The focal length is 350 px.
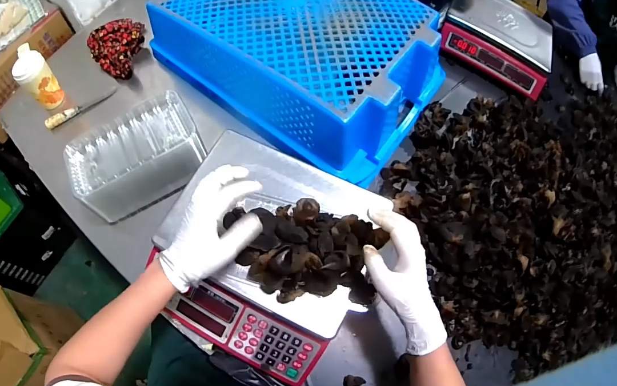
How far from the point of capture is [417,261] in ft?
1.272

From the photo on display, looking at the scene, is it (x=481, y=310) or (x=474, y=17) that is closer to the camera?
(x=481, y=310)

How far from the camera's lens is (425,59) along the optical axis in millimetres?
591

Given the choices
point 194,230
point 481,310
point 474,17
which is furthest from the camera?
point 474,17

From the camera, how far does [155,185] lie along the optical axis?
0.559m

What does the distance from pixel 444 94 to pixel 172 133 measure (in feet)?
1.923

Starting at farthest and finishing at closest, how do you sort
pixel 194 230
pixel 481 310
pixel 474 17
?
pixel 474 17
pixel 481 310
pixel 194 230

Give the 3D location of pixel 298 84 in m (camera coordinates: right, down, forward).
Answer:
(-0.014, -0.166, 0.525)

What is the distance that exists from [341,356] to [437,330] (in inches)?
7.96

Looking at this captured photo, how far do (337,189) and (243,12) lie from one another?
375 millimetres

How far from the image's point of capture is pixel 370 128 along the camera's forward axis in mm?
562

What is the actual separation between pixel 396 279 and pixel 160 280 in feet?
0.840

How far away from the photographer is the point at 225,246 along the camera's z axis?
36.6 cm

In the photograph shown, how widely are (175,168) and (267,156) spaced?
164mm

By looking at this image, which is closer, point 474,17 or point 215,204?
point 215,204

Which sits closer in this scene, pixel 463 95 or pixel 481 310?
pixel 481 310

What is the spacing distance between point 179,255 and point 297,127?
32.0 cm

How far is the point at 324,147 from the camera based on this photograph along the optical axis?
0.584 m

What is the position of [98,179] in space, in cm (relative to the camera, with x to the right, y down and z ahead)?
(-34.7, -1.6, 50.8)

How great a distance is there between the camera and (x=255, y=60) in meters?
0.548

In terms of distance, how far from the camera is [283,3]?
60.1 centimetres

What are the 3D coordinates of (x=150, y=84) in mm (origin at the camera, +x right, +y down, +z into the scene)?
(-365, -250, 730)

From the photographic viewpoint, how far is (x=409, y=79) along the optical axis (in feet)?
2.115
